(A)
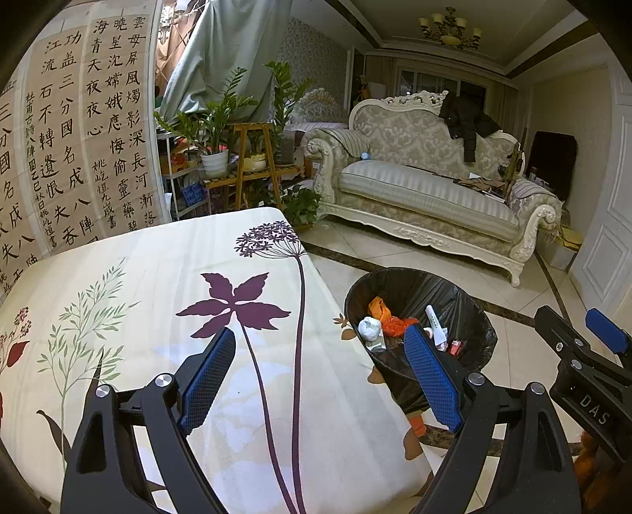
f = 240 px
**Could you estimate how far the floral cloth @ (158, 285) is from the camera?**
29.6 cm

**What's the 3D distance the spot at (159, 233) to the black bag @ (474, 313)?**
65.1 cm

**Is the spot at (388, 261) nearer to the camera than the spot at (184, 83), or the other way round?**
The spot at (184, 83)

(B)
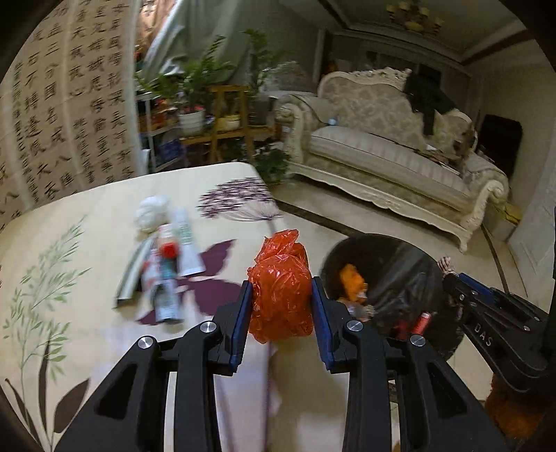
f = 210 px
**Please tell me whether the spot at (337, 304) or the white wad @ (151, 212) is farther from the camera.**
The white wad @ (151, 212)

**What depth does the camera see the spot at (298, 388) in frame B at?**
12.4 cm

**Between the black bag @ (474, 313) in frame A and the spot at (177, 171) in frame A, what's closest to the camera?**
The black bag @ (474, 313) in frame A

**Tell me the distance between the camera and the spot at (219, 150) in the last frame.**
121.7 cm

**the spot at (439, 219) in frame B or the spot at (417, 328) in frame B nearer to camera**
The spot at (417, 328) in frame B

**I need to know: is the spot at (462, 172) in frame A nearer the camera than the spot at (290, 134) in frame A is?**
Nope

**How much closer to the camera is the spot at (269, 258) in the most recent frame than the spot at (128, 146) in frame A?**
56.9 cm

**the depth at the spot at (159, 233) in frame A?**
41.6 cm

